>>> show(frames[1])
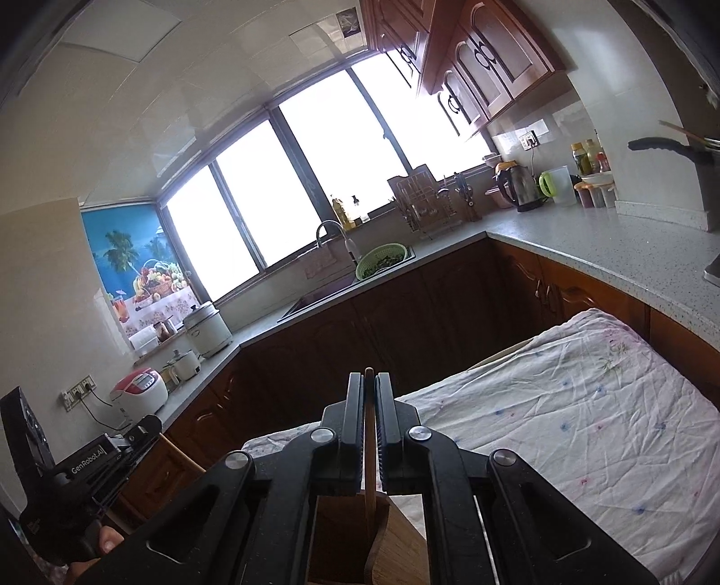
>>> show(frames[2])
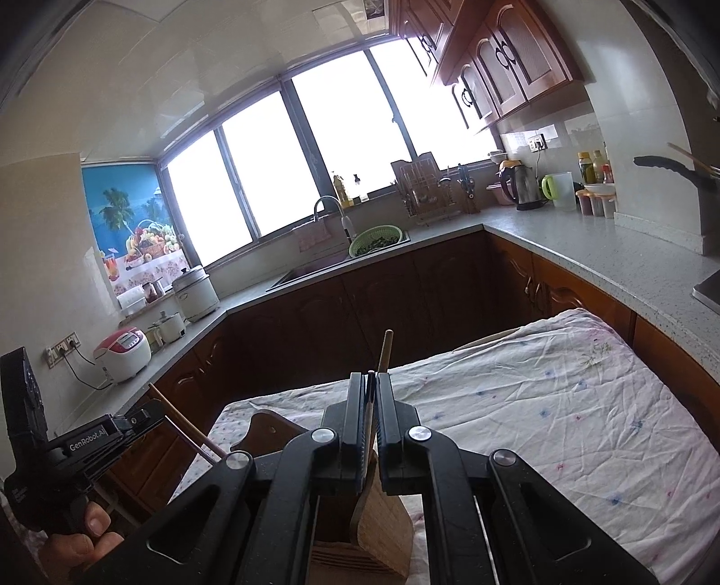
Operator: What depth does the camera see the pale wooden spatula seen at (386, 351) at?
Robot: 14 cm from the camera.
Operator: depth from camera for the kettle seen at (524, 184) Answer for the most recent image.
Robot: 109 cm from the camera.
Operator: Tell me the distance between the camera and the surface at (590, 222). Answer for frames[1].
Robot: It's about 60 cm away.
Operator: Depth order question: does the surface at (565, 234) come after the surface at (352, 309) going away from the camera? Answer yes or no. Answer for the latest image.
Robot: No
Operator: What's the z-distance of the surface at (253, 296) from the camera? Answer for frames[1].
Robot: It's about 203 cm away.
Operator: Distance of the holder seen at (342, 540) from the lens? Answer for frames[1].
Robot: 16 cm or so.
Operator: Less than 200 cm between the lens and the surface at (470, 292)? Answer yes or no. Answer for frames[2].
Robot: Yes
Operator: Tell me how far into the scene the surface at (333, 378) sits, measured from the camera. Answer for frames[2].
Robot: Depth: 157 cm.
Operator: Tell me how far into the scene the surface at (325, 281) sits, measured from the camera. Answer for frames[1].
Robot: Somewhere near 187 cm.
